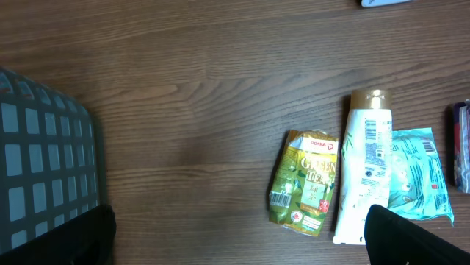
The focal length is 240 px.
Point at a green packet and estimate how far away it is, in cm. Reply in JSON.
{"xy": [301, 194], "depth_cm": 31.0}
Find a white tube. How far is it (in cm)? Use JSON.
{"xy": [366, 151], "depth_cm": 30.9}
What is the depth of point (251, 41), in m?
0.362
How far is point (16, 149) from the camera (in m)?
0.201
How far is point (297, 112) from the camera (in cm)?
35.3
